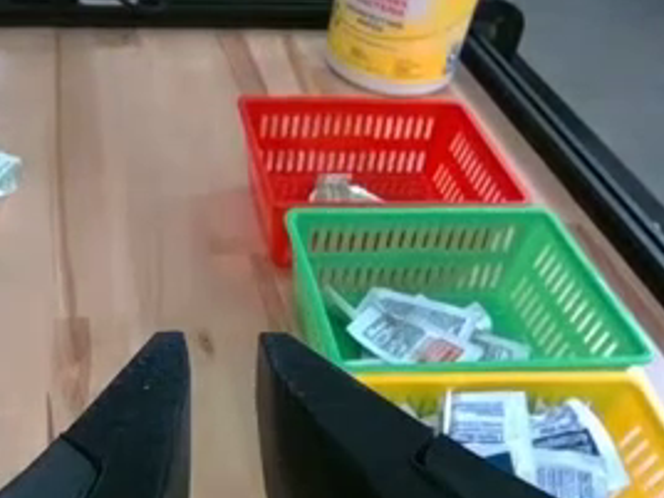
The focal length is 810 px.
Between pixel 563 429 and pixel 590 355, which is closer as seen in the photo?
pixel 563 429

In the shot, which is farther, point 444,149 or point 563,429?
point 444,149

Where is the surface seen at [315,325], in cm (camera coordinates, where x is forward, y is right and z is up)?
(38.5, -0.9, -3.6)

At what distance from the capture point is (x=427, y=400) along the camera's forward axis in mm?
364

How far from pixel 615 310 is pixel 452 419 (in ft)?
0.386

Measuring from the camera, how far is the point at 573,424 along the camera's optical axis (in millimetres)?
355

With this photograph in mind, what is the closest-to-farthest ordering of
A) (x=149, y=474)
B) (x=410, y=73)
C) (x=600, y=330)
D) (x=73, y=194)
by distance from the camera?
(x=149, y=474) < (x=600, y=330) < (x=73, y=194) < (x=410, y=73)

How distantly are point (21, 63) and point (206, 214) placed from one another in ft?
0.756

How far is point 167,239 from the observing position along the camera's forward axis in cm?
48.2

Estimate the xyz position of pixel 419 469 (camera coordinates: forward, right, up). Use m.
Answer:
(0.071, 0.007, -0.019)

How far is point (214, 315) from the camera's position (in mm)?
443

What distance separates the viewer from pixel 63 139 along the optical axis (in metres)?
0.539

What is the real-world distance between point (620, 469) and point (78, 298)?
10.65 inches

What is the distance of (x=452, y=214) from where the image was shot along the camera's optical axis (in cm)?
46.2

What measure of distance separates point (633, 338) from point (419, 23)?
310 mm

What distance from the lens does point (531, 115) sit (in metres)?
0.660

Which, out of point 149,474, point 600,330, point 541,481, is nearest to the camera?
point 149,474

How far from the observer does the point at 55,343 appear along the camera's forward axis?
1.315ft

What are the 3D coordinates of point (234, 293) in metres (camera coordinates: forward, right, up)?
(0.458, -0.057, -0.025)

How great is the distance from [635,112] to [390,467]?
2.899 m

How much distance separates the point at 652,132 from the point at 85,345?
256.6cm

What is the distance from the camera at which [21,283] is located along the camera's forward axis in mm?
427

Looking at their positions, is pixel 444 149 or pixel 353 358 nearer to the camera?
pixel 353 358
